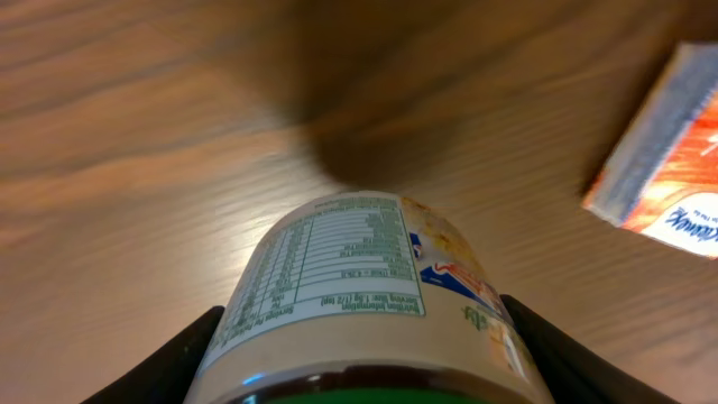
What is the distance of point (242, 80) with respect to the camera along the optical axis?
0.146m

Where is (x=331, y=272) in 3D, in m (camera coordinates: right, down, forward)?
(-0.005, 0.014, 0.073)

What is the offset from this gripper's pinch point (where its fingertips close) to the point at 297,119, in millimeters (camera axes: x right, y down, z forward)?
(-24, -69, 58)

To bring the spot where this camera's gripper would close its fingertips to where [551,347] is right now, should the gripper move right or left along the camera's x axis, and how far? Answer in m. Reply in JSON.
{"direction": "right", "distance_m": 0.036}

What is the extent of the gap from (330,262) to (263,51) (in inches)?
4.07

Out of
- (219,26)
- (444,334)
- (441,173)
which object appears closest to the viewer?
(444,334)

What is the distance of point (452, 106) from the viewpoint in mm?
155

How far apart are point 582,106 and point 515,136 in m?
0.031

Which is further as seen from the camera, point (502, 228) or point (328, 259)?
point (502, 228)

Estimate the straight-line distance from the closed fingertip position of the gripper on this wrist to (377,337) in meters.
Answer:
0.039

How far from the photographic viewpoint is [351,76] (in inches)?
5.84

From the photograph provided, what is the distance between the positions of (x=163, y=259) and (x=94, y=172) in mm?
49

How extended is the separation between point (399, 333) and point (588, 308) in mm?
188

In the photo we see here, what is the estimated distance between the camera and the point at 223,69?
144 millimetres

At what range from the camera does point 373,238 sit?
81 millimetres

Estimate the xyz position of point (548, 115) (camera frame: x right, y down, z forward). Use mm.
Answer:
(84, -37, 159)

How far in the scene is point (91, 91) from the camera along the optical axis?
5.68 inches

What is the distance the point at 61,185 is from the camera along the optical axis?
0.157 m

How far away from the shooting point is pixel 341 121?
0.155m

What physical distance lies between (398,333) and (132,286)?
0.547ft

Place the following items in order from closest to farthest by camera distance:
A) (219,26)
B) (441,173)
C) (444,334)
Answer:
(444,334) → (219,26) → (441,173)

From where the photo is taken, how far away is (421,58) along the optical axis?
5.81 inches

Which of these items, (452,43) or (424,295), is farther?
(452,43)

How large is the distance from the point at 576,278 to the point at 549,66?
0.111 m

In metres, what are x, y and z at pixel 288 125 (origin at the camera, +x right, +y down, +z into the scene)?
(-0.028, -0.032, 0.154)

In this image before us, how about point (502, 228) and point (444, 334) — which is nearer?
point (444, 334)

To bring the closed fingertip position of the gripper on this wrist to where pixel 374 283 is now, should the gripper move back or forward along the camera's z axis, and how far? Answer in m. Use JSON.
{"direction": "back", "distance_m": 0.026}
